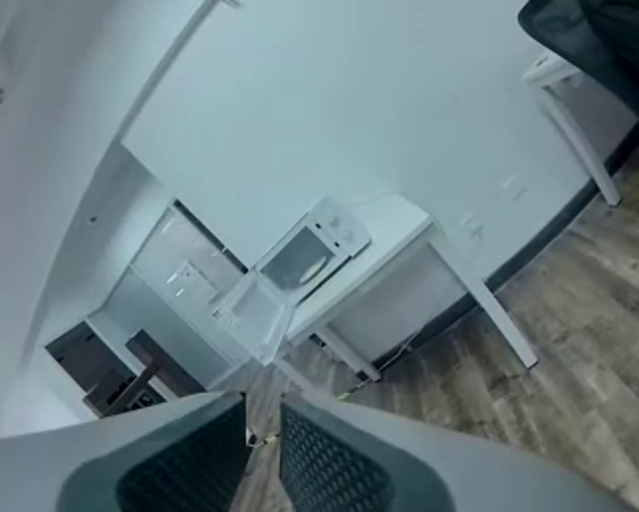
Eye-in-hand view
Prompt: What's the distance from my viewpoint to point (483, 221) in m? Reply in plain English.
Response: Along the camera's viewing axis, point (483, 221) is 1.54 m out.

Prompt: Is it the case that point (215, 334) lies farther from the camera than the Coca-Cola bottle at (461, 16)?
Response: No Coca-Cola bottle in view, so I can't say.

